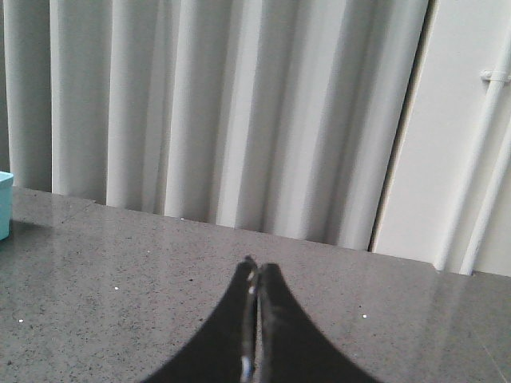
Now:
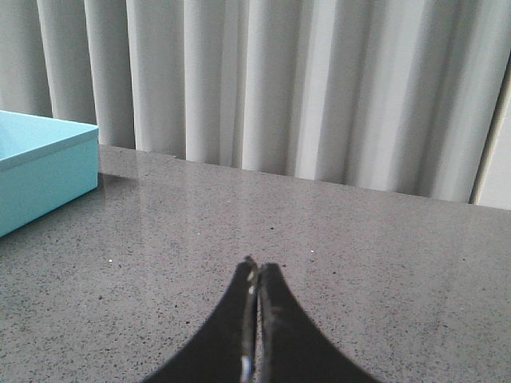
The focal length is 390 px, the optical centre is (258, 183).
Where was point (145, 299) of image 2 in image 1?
[58, 362]
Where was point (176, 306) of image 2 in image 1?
[91, 368]
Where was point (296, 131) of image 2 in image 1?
[218, 181]
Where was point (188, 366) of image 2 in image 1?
on the gripper
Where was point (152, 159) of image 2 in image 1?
[69, 204]
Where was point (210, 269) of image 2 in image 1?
[127, 326]
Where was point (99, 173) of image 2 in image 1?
[11, 220]
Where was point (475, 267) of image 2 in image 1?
[369, 313]
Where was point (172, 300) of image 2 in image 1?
[87, 362]
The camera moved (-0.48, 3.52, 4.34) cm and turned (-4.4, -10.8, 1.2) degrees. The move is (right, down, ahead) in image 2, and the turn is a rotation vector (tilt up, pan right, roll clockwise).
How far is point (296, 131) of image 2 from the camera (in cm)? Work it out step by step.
In image 1: (218, 181)
Lens distortion: small
Without the rotation = (218, 181) rotated by (4.4, 10.8, -1.2) degrees = (291, 151)
Shift in y = 151 - 131 = 20 px
Pixels from centre = 151 - 183 = -32 px
Depth = (focal length · move down - pixels from centre · move ahead) / shift = (390 · 3.52 - (-32) · 4.34) / 20 = (1372.8 - (-138.88)) / 20 = 1511.68 / 20 = 75.6 cm
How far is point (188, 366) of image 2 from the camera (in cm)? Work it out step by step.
In image 1: it moves with the camera, so can't triangulate
Depth by eye ≈ 6.6 cm
